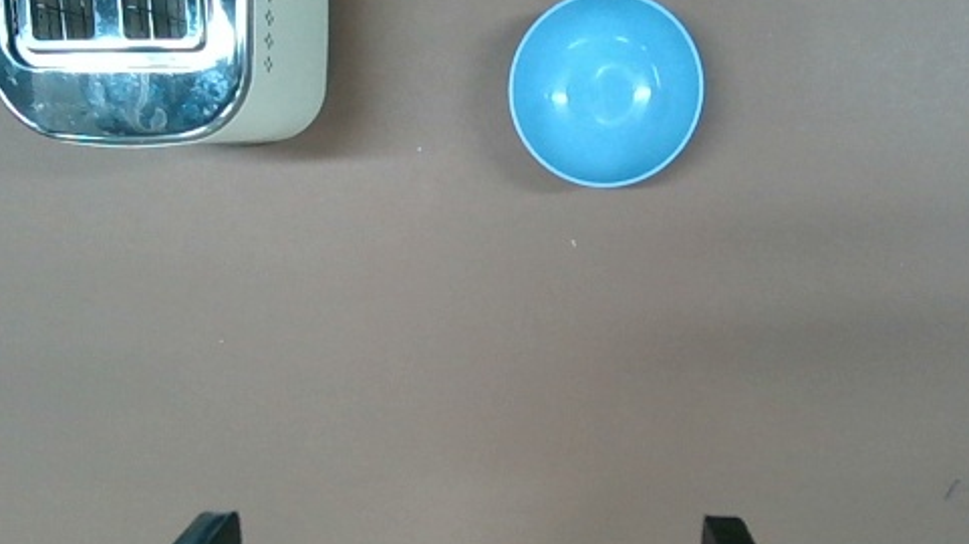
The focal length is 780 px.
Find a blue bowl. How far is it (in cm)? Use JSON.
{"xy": [607, 89], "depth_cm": 57.1}
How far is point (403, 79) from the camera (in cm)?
59.8
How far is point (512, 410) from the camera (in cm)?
63.6
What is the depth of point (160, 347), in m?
0.64
